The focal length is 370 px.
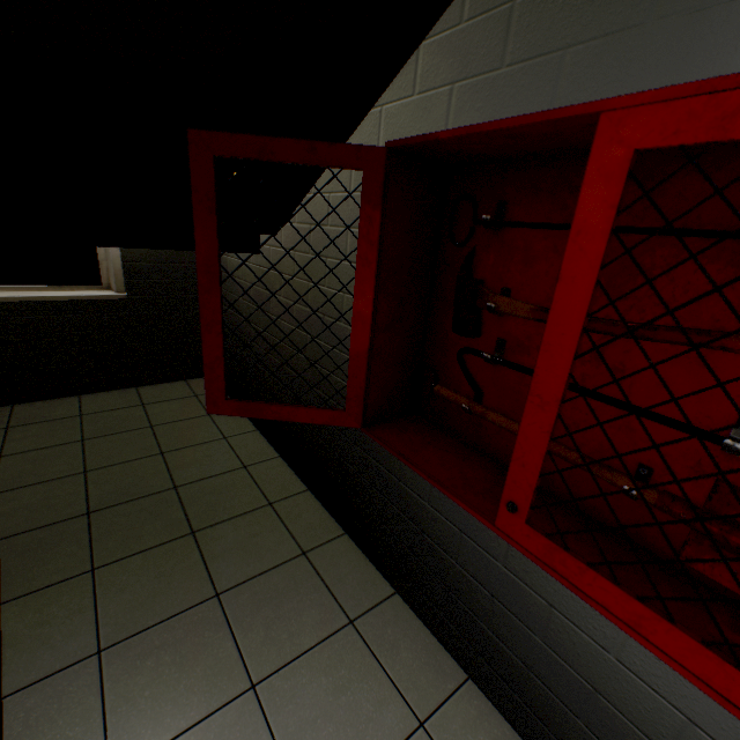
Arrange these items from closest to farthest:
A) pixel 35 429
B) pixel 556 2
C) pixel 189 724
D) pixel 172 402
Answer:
1. pixel 556 2
2. pixel 189 724
3. pixel 35 429
4. pixel 172 402

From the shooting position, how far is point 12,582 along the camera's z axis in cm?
189

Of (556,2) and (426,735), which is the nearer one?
(556,2)

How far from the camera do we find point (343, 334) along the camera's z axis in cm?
208

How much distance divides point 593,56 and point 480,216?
47 centimetres

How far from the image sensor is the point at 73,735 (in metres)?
1.36

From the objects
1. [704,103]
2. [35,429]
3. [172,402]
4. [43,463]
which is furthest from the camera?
[172,402]

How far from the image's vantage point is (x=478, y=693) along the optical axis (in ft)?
5.28

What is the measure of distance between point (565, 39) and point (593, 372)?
2.99 feet

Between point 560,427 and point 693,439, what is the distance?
1.05ft

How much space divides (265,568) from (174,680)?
62 centimetres

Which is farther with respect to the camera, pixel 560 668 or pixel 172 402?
pixel 172 402

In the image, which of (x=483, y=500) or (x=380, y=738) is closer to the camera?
(x=483, y=500)

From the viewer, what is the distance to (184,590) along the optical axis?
76.0 inches

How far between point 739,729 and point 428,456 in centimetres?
101

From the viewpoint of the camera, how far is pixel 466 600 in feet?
5.28

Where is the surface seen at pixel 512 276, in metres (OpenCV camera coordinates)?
(0.47, -0.31, 1.21)

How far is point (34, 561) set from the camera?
79.0 inches

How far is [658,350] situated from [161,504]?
280 cm

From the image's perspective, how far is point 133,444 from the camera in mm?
3094

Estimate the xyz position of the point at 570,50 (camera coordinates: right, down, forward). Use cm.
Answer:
(54, -86, 100)

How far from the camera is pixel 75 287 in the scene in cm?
364

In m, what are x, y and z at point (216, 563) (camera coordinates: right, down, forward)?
(-0.87, 1.10, 2.10)
